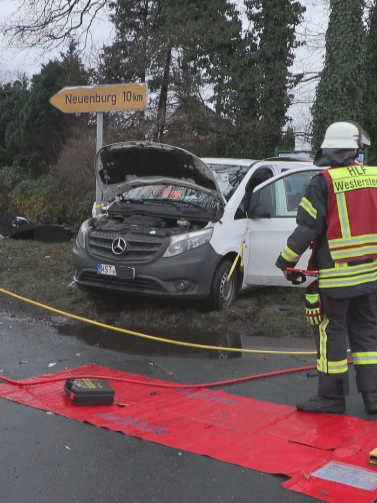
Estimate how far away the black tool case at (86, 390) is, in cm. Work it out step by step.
Opposite edges: (65, 392), (115, 392)
Actual size ≈ 35.3 cm
Size in the image = 115 - 65 = 50 px
Focal length ≈ 740 px
Distance from the camera = focal length * actual size / size in the image = 740 * 35.3 / 50 = 522.4 cm
